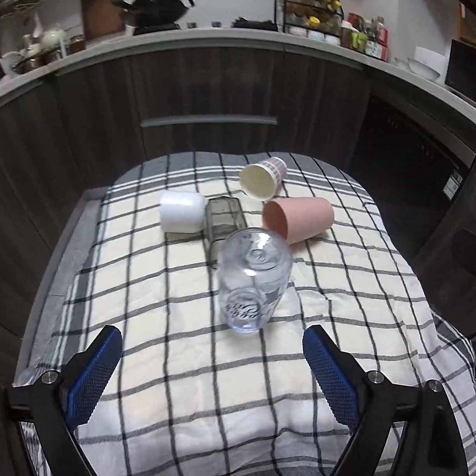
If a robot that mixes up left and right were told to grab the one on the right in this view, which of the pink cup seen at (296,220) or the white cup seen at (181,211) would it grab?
the white cup
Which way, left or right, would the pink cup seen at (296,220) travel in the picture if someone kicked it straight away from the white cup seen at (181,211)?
right
